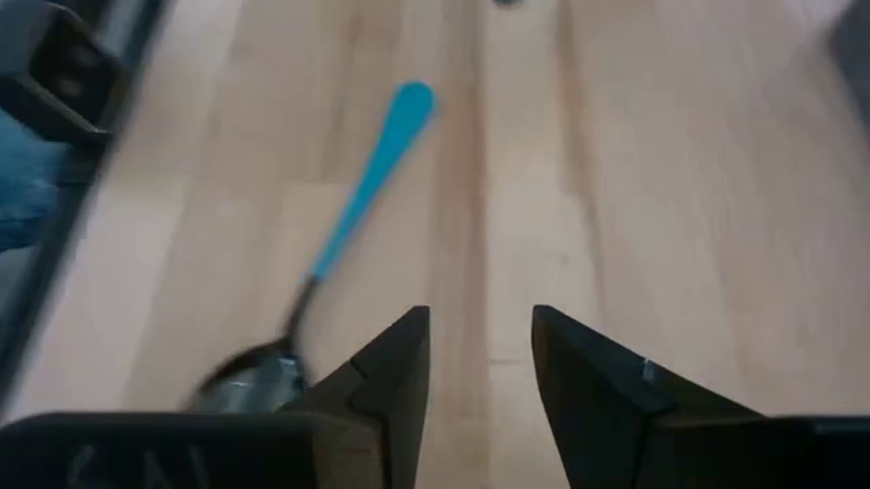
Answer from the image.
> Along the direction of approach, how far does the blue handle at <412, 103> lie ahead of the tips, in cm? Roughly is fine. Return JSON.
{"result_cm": 13}
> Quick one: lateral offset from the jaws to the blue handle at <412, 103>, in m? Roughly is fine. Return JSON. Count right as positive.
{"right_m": -0.02}
